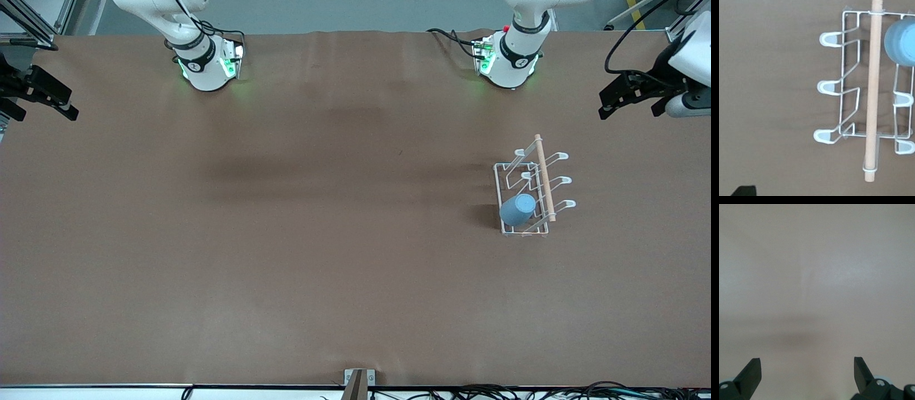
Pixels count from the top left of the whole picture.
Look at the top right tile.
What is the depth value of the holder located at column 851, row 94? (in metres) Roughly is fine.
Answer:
0.64
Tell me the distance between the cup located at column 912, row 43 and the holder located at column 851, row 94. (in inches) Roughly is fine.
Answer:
9
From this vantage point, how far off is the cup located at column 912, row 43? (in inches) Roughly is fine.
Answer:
17
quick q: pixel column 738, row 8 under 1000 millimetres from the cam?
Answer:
Yes
